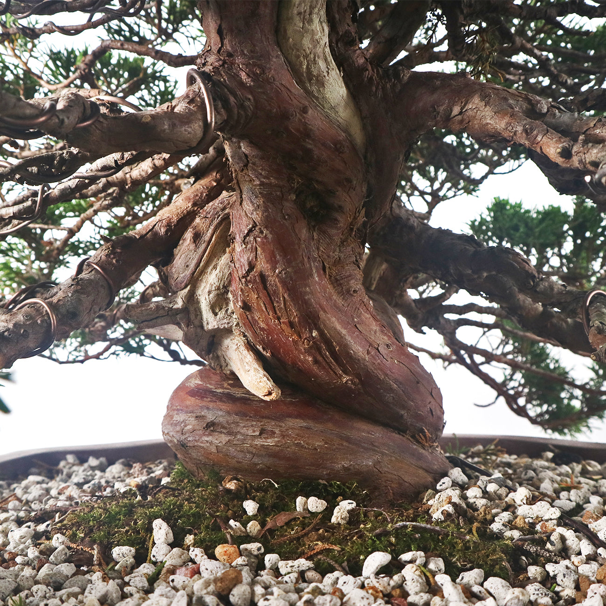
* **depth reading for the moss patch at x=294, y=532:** 283 mm
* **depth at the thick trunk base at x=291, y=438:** 312 mm
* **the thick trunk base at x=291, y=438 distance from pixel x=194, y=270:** 82 mm
